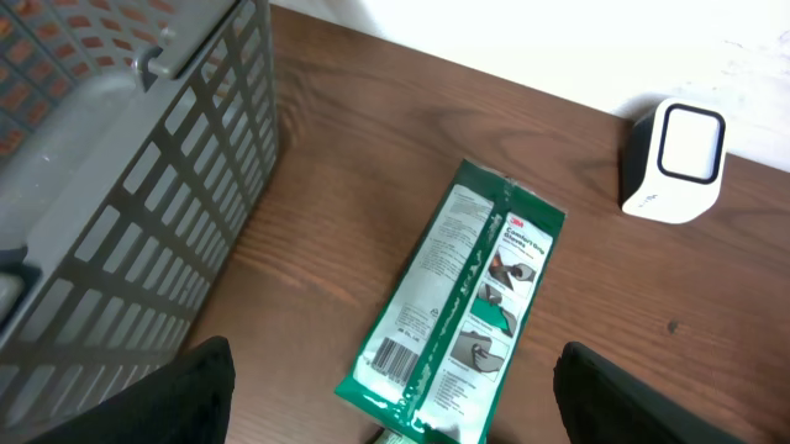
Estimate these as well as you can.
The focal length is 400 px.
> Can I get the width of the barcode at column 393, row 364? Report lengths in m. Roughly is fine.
0.03
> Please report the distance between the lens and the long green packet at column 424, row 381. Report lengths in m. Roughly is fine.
0.36
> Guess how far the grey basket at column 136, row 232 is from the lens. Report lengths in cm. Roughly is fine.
21
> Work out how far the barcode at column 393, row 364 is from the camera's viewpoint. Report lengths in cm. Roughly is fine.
36
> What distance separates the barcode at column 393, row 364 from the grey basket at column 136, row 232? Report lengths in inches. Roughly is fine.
9
